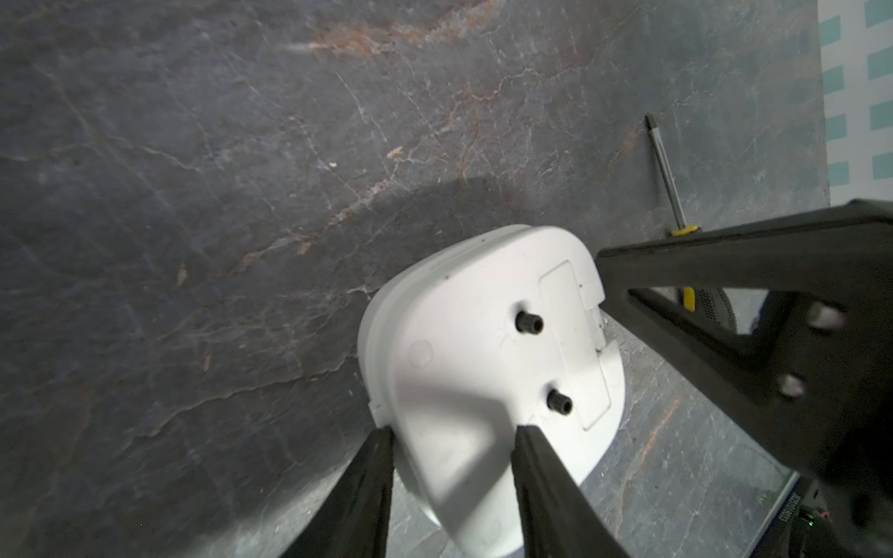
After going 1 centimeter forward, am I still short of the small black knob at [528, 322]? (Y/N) Y
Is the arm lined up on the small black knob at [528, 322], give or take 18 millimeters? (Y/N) N
